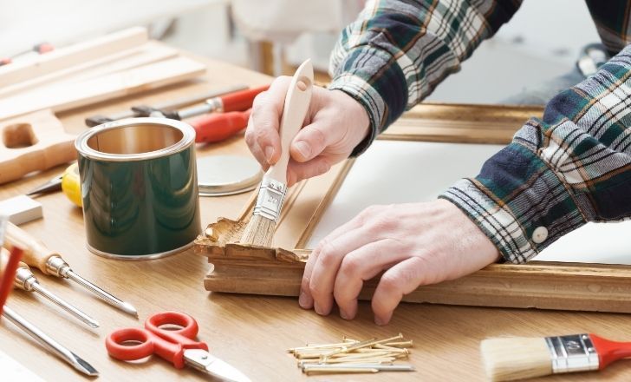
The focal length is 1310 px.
greater camera distance (the red handled tool located at (208, 106), the spot at (610, 319)) = red handled tool located at (208, 106)
depth to the paintbrush located at (279, 169) (centimeters) = 130
depth at the screwdriver with wooden handle located at (56, 266) (centimeters) = 125
